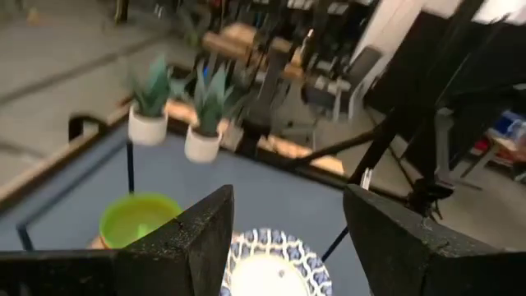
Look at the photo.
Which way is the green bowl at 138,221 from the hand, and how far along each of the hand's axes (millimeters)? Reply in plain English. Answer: Roughly 223 millimeters to the left, 207 millimeters down and 279 millimeters forward.
